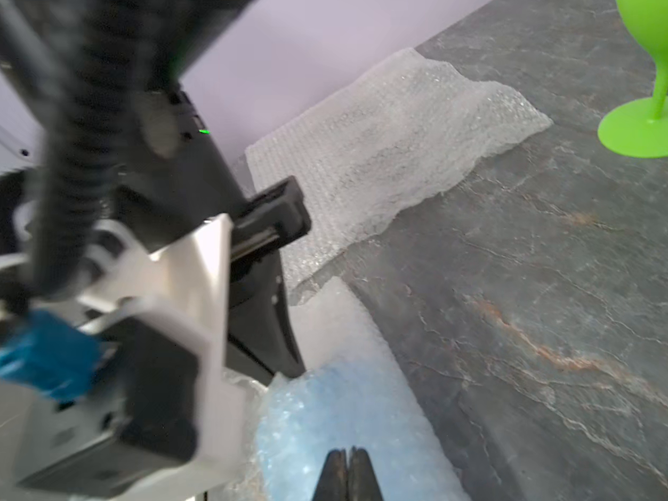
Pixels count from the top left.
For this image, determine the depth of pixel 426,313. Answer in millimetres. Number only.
278
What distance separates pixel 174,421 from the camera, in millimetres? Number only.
83
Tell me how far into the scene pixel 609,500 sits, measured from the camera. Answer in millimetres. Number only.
171
